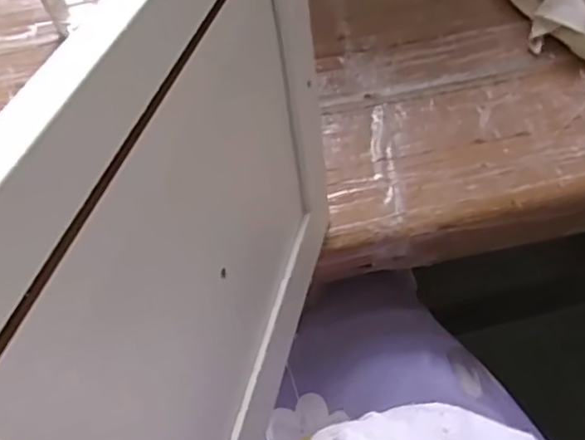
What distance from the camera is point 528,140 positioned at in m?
0.443

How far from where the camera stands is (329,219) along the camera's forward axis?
405 millimetres

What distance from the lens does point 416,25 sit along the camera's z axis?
0.484 metres

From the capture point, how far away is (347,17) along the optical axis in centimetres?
48.6

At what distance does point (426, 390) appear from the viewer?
44.8cm

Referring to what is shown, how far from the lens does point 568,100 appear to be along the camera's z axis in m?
0.461

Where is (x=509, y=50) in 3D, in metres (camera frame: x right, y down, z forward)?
(0.166, -0.127, 0.478)

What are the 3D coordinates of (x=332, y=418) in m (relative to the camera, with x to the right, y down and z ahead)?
(0.031, 0.151, 0.451)

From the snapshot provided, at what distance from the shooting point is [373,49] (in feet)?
1.554

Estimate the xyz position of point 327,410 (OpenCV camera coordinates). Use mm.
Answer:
(27, 146, 455)

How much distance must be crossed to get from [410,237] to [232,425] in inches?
7.93

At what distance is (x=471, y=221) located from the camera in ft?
1.369

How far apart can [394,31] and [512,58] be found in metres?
0.092

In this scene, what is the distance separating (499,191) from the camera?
0.426 meters

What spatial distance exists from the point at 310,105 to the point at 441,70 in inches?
7.01
